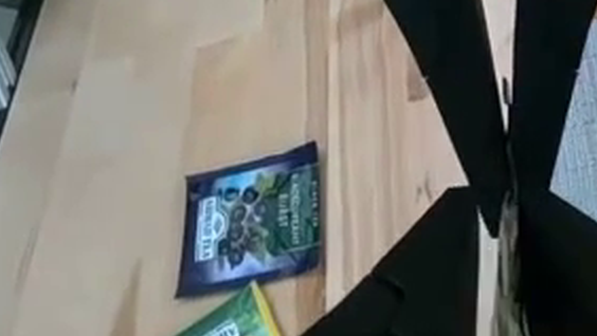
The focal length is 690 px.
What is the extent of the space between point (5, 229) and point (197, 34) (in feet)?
0.501

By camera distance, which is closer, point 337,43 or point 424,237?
point 424,237

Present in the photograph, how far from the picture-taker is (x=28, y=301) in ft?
1.301

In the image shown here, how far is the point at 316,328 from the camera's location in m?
0.065

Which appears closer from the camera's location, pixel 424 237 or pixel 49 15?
pixel 424 237

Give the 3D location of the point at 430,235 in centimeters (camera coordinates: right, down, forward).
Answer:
(1.7, 0.8, 8.4)

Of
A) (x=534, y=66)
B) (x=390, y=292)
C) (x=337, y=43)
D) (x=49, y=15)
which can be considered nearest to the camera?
(x=390, y=292)

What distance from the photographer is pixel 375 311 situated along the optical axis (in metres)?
0.067

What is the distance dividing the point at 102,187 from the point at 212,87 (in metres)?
0.080

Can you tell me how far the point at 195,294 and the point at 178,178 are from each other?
6.9 cm

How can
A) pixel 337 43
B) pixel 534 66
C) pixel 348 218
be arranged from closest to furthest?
pixel 534 66 < pixel 348 218 < pixel 337 43

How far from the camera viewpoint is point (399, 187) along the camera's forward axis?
316 millimetres

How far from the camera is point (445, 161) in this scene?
0.310 metres

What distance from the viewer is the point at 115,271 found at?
378 millimetres

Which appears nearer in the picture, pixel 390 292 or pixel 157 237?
pixel 390 292

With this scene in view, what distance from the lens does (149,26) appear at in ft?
1.499

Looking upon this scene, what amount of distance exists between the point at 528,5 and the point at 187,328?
0.265 m

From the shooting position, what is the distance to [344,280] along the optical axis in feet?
1.019

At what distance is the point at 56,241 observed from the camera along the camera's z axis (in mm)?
408

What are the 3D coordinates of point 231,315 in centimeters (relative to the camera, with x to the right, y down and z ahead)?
(-2.7, 6.6, 32.9)

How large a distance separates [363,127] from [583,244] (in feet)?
0.866

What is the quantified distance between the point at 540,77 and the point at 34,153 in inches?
15.38

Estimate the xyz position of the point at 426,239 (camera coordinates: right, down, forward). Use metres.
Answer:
(0.016, 0.009, 0.083)
